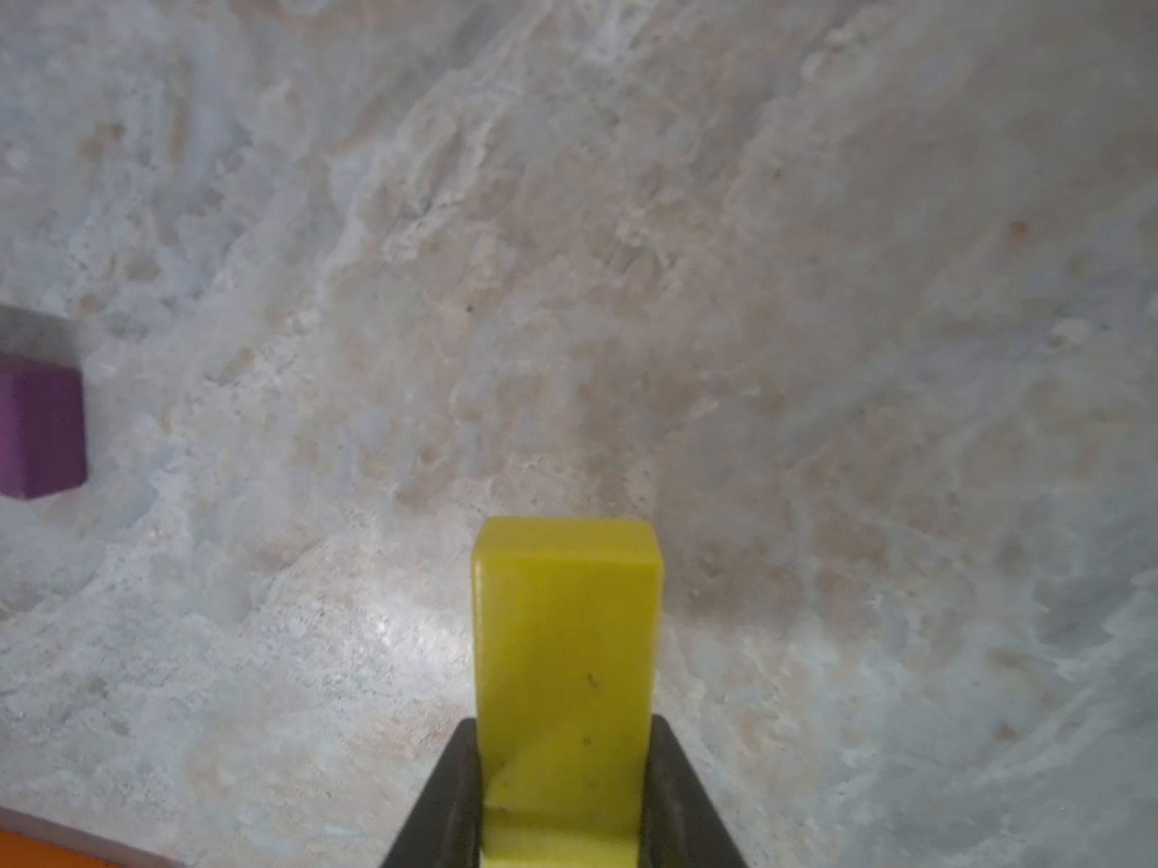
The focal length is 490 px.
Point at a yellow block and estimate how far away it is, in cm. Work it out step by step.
Pixel: (567, 576)
Endpoints: (477, 692), (651, 692)
Apparent size = 651 - 477 = 174 px
Physical size ≈ 2.8 cm
Depth = focal length · physical size / apparent size = 490 · 2.8 / 174 = 7.9 cm
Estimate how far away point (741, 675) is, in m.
0.12
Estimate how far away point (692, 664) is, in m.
0.12
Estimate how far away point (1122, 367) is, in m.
0.10
